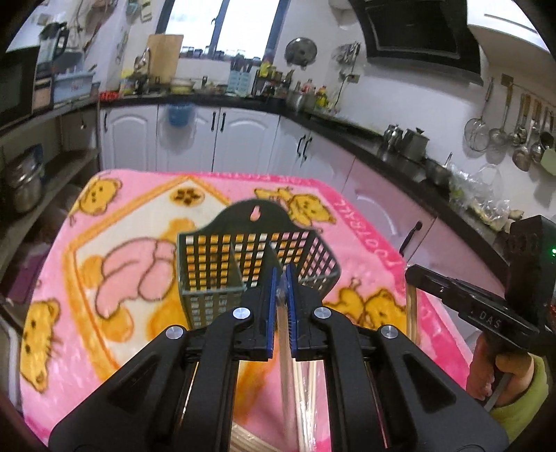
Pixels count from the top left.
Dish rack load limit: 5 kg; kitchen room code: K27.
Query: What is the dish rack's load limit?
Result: 5 kg
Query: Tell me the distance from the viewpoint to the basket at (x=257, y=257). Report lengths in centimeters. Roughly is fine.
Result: 28 cm
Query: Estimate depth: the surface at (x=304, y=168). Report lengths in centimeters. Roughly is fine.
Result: 109 cm
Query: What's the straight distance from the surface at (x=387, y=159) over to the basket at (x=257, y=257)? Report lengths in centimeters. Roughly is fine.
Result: 59 cm
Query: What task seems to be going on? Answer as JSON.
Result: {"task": "sorting utensils or chopsticks with a dark green compartment tray"}
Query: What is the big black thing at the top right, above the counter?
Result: It is a kitchen range hood.
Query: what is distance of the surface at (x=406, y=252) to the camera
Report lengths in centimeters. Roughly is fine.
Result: 53 cm
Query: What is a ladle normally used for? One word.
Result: Serving
